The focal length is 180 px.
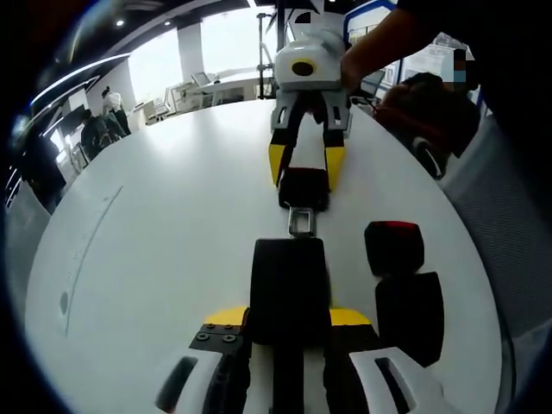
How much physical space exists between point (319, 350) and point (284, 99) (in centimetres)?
26.6

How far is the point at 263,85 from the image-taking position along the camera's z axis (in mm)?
1358

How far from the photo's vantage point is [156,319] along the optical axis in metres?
0.113

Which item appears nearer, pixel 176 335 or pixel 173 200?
pixel 176 335

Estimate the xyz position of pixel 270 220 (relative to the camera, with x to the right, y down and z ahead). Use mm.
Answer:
(-14, 1, 181)

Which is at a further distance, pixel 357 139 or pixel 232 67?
pixel 232 67

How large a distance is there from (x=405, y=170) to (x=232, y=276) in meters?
0.290

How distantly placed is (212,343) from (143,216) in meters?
0.209

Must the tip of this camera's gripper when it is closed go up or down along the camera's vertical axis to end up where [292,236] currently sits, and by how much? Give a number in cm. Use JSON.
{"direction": "up", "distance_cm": 4.3}

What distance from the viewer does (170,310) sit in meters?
0.120

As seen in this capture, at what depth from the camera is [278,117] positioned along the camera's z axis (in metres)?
0.201

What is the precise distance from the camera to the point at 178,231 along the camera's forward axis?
0.174 meters

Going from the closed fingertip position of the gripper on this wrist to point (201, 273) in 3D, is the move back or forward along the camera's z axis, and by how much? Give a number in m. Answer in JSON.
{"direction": "forward", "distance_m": 0.029}

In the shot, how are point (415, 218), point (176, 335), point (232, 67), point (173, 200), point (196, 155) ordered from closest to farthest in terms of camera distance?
point (176, 335), point (415, 218), point (173, 200), point (196, 155), point (232, 67)

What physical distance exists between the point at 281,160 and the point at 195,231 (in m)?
0.122

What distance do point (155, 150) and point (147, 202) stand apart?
20.1 cm

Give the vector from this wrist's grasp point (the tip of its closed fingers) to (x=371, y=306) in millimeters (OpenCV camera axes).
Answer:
(66, 11, 7)

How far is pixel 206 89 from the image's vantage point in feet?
4.523

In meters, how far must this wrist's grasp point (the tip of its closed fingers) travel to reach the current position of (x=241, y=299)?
0.041

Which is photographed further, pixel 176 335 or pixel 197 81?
pixel 197 81

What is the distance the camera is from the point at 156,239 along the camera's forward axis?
0.548 feet

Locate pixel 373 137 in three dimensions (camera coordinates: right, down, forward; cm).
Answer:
(18.0, -16.7, 31.4)

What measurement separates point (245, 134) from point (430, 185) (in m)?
0.343

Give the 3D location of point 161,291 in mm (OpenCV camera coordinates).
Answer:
(-113, 66, 131)

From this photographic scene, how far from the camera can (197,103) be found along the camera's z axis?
2.847 meters

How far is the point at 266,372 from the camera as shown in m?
0.094

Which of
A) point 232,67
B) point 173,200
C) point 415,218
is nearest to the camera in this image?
point 415,218
